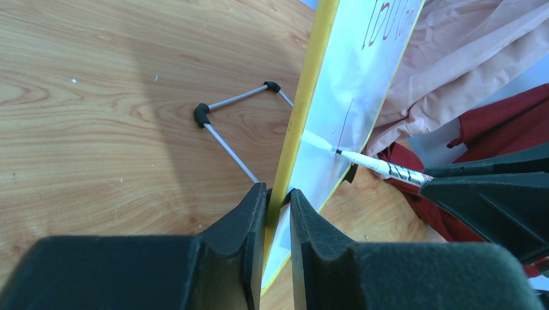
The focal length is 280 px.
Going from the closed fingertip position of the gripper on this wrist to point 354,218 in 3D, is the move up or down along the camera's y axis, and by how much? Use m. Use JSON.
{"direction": "down", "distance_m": 0.062}

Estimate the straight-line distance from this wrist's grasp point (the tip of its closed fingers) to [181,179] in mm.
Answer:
100

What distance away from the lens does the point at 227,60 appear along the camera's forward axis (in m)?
0.330

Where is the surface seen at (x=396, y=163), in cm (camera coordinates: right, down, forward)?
(21.6, 1.1, 51.5)

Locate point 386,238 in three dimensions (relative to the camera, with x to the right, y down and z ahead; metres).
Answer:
(0.158, 0.119, 0.409)

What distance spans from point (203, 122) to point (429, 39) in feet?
1.582

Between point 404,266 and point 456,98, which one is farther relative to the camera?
point 456,98

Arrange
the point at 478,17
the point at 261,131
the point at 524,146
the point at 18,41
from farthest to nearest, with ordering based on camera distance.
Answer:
the point at 524,146 → the point at 478,17 → the point at 261,131 → the point at 18,41

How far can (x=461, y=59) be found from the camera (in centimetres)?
39.7

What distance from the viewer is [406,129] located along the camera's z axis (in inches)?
17.83

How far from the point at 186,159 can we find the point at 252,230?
158 millimetres

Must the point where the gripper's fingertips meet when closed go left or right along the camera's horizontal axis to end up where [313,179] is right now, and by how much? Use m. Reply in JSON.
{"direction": "right", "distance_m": 0.022}

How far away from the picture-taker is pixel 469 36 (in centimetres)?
46.9

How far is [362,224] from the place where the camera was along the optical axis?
1.241 ft

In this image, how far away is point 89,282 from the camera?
3.1 centimetres

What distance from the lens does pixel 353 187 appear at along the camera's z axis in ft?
1.342

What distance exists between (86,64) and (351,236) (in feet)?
1.048

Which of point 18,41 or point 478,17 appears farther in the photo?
point 478,17

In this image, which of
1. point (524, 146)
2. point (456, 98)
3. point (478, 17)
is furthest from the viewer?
point (524, 146)

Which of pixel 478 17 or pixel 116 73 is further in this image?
pixel 478 17

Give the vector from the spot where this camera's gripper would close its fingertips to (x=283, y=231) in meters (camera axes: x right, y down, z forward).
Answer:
(0.003, 0.023, 0.009)

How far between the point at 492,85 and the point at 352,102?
1.116 ft

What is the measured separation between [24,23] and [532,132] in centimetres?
80.1

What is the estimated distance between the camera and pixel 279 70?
1.346 feet

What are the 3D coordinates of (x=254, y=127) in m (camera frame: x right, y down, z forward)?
(-0.028, -0.033, 0.308)

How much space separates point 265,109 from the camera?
0.339 m
